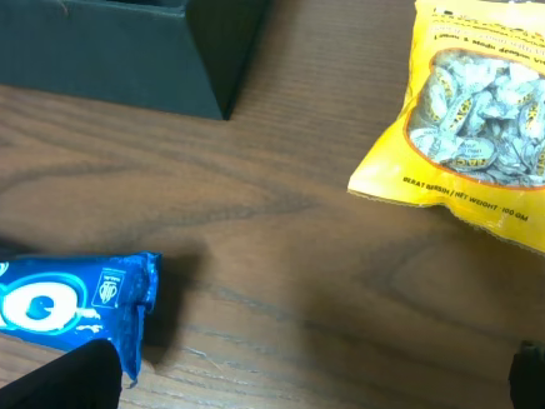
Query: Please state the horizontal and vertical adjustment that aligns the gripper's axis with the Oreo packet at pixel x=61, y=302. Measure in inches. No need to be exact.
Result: 4 inches to the left, 1 inch down
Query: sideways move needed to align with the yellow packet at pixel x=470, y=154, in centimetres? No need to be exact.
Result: 8 centimetres to the right
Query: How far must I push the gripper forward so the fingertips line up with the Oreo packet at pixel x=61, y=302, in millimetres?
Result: roughly 67 millimetres
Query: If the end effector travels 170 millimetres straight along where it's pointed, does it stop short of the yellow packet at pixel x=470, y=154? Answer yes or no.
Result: no
